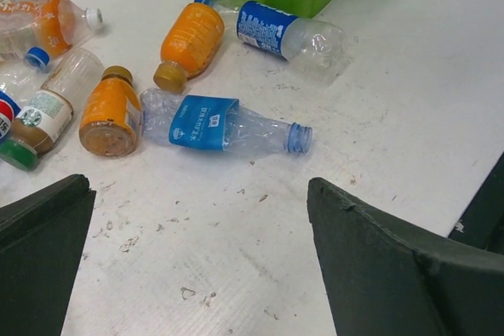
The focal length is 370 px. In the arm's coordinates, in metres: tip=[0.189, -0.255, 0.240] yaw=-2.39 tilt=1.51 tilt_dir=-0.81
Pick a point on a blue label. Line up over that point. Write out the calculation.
Blue label: pixel (197, 122)
Spot straight below the gripper: (231, 306)
Offset right in the picture ≈ -0.032 m
Offset up in the picture ≈ 0.187 m
Picture right, in the arm's axes = (cos(yaw), sin(yaw)) = (cos(-2.39), sin(-2.39)) = (-0.731, -0.683)
Picture up, in the arm's axes = (-sin(yaw), cos(yaw)) = (0.683, -0.731)
Move = offset right * picture right + offset up * picture up = -0.032 * (-0.731, -0.683) + 0.187 * (0.683, -0.731) = (0.151, -0.115) m
New position = tip + move = (0.189, -0.255) + (0.151, -0.115) = (0.340, -0.370) m
Length of the move = sqrt(0.151^2 + (-0.115)^2) = 0.190 m
Lined up before the move (within 0.02 m)? 0.190 >= 0.02, so no
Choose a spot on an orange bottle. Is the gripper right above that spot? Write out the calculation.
Orange bottle: pixel (190, 43)
Spot straight below the gripper: (231, 306)
Offset right in the picture ≈ -0.041 m
Offset up in the picture ≈ 0.294 m
Picture right, in the arm's axes = (cos(yaw), sin(yaw)) = (cos(-2.39), sin(-2.39)) = (-0.731, -0.683)
Picture up, in the arm's axes = (-sin(yaw), cos(yaw)) = (0.683, -0.731)
Move = offset right * picture right + offset up * picture up = -0.041 * (-0.731, -0.683) + 0.294 * (0.683, -0.731) = (0.231, -0.187) m
New position = tip + move = (0.189, -0.255) + (0.231, -0.187) = (0.420, -0.442) m
Length of the move = sqrt(0.231^2 + (-0.187)^2) = 0.297 m
Lined up (within 0.02 m)? 0.297 >= 0.02, so no
